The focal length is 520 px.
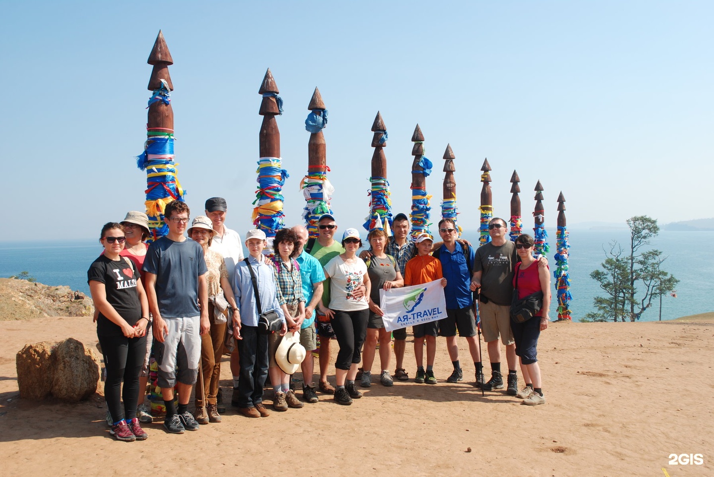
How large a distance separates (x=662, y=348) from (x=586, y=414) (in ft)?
17.8

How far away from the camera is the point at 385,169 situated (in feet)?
33.1

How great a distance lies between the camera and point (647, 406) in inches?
225

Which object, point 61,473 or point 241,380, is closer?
point 61,473

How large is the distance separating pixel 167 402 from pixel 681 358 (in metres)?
8.25

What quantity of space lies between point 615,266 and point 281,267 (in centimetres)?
3532

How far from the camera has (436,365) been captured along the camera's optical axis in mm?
7797

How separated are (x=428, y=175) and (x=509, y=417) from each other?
716 cm

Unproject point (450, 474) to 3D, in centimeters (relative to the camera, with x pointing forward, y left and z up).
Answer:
(384, -70, -176)

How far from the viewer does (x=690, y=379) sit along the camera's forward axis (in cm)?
712

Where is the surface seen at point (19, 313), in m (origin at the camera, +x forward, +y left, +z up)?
(12.66, 8.30, -1.84)

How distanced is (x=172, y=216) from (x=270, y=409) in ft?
7.40

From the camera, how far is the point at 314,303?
5371 millimetres

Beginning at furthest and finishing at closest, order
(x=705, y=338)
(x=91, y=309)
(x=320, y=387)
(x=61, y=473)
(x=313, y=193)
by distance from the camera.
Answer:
(x=91, y=309)
(x=705, y=338)
(x=313, y=193)
(x=320, y=387)
(x=61, y=473)

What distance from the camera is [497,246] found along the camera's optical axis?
6.09 metres

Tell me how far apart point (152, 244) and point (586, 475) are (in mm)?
3887

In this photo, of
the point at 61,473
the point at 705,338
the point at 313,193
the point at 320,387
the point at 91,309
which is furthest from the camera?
the point at 91,309

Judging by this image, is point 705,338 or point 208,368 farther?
point 705,338

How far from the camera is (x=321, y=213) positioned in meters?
7.70

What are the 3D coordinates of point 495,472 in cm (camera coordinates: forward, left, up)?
(391, -105, -178)

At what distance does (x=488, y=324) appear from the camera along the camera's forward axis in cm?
611

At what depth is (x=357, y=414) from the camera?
17.0ft

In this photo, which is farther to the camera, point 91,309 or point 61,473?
point 91,309
